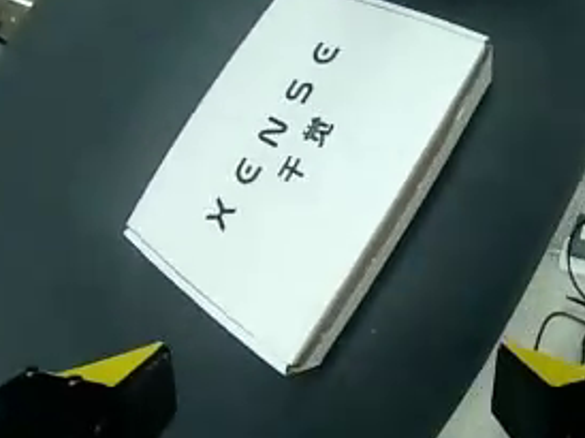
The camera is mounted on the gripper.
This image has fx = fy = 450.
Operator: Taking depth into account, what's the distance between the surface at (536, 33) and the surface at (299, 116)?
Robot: 16.4 cm.
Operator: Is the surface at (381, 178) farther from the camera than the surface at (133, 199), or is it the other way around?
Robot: The surface at (133, 199).
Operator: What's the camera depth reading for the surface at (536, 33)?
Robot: 23.9 cm.
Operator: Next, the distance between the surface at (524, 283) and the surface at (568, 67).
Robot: 13.5 cm.
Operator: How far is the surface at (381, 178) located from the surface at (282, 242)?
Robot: 5.9 cm.
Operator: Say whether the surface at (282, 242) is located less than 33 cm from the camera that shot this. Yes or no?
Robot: Yes.
